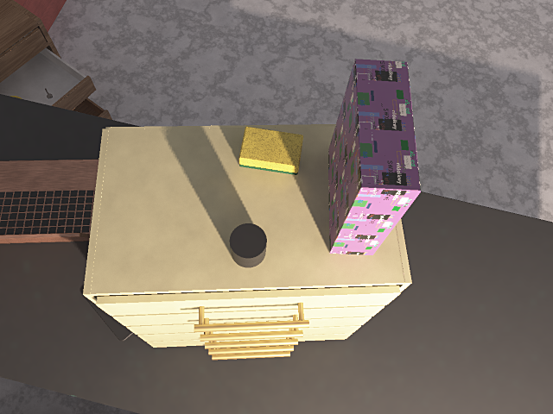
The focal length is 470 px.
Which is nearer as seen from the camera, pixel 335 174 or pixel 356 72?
pixel 356 72

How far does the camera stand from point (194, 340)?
0.95 m

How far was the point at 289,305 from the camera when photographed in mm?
697

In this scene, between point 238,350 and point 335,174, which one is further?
point 238,350

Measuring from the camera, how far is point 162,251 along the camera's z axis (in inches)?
25.81

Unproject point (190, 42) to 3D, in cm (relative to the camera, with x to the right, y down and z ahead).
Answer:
(-42.0, -80.4, 230.7)

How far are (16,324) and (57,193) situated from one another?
1.030 feet

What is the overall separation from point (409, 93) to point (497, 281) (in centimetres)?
76.7

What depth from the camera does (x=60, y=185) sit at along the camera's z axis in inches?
45.52

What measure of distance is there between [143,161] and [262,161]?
18.0 cm

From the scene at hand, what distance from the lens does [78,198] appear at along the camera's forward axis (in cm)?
114.3

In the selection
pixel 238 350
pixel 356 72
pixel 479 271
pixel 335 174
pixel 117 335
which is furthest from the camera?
pixel 479 271

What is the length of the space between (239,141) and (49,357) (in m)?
0.66

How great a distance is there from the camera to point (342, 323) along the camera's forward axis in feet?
2.80

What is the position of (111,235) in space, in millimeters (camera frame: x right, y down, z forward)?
(-230, 41, 661)

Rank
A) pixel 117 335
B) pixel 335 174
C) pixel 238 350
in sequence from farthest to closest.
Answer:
pixel 117 335 > pixel 238 350 > pixel 335 174

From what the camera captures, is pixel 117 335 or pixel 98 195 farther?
pixel 117 335

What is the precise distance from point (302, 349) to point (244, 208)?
1.572 ft

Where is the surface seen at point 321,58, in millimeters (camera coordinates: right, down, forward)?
(222, -729, 2309)

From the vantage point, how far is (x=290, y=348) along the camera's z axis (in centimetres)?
90.2

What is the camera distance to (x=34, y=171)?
116.8 cm

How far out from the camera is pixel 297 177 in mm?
714

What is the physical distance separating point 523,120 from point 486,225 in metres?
1.29
